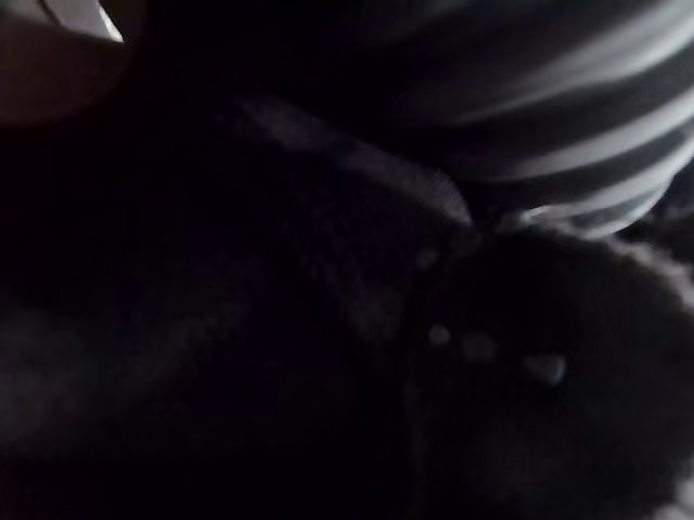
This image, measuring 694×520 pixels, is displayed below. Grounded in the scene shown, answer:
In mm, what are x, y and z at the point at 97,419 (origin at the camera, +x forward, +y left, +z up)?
(95, 75, -43)

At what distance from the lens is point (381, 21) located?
0.194 feet

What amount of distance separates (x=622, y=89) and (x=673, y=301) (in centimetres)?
5.8

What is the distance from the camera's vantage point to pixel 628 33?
69 mm

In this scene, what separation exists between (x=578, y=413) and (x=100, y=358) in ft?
0.46

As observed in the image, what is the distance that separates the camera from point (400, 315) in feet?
0.35

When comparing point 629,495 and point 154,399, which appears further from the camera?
point 154,399

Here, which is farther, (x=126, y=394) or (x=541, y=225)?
(x=126, y=394)

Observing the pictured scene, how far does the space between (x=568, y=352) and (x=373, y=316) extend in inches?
2.17

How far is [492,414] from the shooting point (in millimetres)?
79

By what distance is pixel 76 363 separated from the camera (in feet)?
0.34

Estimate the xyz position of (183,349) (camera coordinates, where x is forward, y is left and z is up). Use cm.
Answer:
(10.9, 5.7, -2.6)

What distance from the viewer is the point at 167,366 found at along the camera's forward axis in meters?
0.11

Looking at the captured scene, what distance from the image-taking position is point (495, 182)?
0.10 metres

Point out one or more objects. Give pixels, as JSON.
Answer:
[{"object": "striped garment", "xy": [586, 119]}]

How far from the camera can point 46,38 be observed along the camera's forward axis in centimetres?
8.2

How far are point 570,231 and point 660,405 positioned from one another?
0.149 feet
